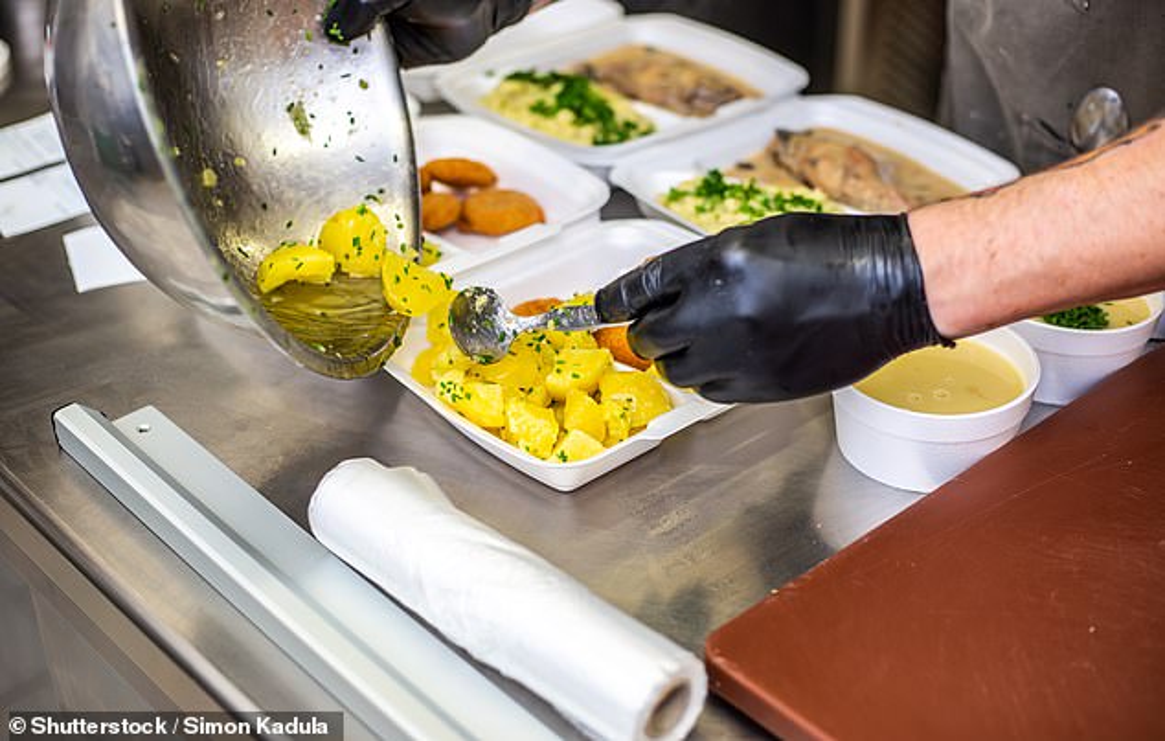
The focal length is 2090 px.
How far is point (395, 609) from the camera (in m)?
1.05
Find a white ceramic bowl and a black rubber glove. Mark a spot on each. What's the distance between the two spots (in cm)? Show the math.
White ceramic bowl: pixel (930, 433), depth ≈ 112.1 cm
Black rubber glove: pixel (776, 306), depth ≈ 102.5 cm
Offset across the image ≈ 11.2 cm
Depth offset = 112.1 - 102.5 = 9.6 cm
Straight-line distance = sqrt(offset across the image^2 + depth offset^2) = sqrt(11.2^2 + 9.6^2) = 14.8 cm
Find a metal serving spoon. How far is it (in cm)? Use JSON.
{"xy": [506, 326], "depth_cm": 114.4}
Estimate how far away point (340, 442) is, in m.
1.17
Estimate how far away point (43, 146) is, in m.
1.47
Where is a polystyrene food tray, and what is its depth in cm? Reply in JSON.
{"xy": [798, 118], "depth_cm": 152.7}
